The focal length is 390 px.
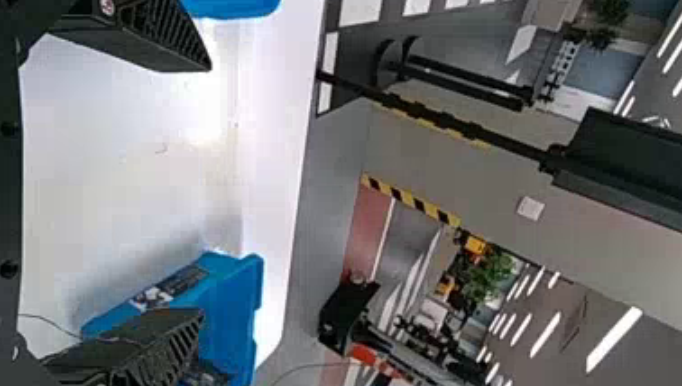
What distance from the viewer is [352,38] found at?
6.846 feet

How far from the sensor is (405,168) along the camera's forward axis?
2719 mm

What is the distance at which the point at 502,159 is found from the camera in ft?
7.625

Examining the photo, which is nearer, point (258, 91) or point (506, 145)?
point (258, 91)

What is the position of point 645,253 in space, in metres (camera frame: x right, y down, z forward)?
(1.673, 0.333, 2.083)

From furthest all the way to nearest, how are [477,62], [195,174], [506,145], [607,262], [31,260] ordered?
[477,62] → [607,262] → [506,145] → [195,174] → [31,260]

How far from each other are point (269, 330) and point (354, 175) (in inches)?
82.08

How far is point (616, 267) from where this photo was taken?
2196 mm

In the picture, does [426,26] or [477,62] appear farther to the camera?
[477,62]

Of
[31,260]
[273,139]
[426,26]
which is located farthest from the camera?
[426,26]

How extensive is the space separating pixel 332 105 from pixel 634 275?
196.5 cm

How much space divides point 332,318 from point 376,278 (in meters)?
1.257

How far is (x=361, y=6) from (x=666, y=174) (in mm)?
1543

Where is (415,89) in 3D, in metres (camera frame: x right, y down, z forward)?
(0.524, -0.725, 2.723)

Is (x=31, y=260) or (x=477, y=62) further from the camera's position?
(x=477, y=62)

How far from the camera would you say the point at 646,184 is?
1.345 m

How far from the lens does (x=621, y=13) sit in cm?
846.0

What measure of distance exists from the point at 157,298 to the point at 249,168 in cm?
20.6

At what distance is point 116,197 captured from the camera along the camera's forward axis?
15.72 inches

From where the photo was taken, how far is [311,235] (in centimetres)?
267.9

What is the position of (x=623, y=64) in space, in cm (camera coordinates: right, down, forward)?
(652.3, -298.8, 881.7)

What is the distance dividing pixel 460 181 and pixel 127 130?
235.9 cm

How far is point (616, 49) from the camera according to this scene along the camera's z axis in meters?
8.811
